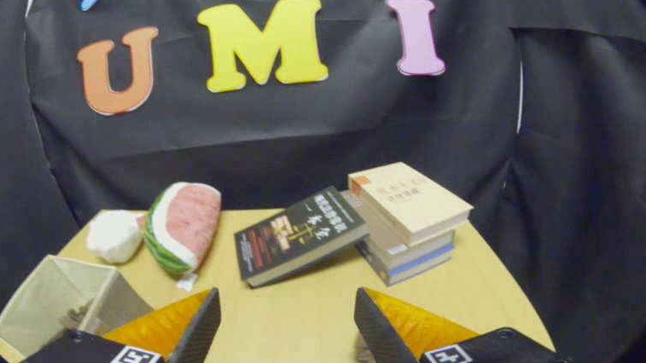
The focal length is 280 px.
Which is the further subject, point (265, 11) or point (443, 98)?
point (443, 98)

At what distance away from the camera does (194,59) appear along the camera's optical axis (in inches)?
26.22

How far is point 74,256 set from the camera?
1.681 feet

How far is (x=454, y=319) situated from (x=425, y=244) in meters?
0.175

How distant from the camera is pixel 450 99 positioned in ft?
2.627

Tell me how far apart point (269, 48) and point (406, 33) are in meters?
0.419

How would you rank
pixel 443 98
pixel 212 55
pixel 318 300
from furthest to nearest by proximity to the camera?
pixel 443 98 → pixel 212 55 → pixel 318 300

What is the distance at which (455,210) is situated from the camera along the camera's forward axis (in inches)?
19.12

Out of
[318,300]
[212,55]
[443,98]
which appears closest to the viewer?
[318,300]

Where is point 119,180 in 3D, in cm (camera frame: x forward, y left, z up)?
(77.5, 71.3, -0.2)

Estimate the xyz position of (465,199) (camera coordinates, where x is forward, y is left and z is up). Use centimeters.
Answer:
(96.8, -55.7, -8.5)

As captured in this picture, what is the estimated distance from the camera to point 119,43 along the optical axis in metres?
0.598

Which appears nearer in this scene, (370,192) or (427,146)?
(370,192)

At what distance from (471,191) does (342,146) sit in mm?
561

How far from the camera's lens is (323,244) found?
1.599 feet

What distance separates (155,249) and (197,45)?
648mm

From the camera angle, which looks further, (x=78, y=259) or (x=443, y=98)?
(x=443, y=98)

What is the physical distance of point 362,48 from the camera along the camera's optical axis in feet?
2.314

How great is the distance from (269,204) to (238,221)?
0.537 ft

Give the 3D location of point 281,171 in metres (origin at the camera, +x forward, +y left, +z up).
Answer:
(0.826, 0.126, 0.034)

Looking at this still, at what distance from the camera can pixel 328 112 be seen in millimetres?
772

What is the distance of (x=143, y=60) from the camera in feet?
2.103

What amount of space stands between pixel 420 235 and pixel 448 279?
0.471 feet
